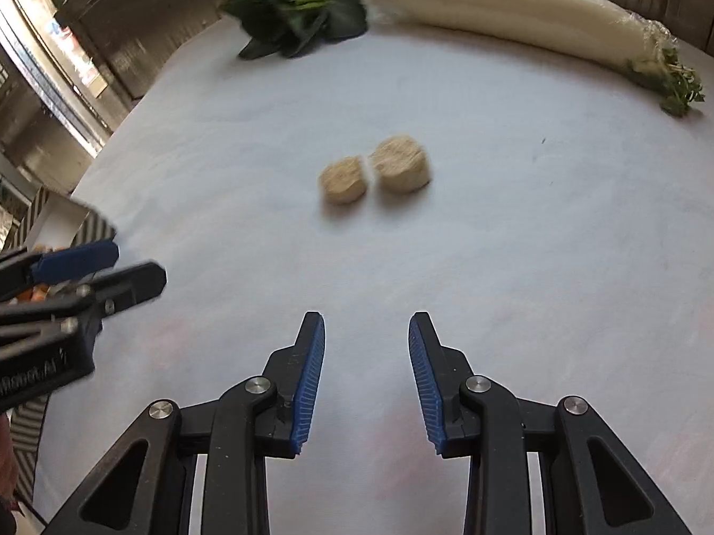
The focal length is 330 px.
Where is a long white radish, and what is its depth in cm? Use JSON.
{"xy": [542, 13], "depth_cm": 19.6}
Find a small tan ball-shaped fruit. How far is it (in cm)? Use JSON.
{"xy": [401, 161], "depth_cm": 17.3}
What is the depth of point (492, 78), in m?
0.22
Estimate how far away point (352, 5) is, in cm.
28.9
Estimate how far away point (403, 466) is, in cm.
11.7
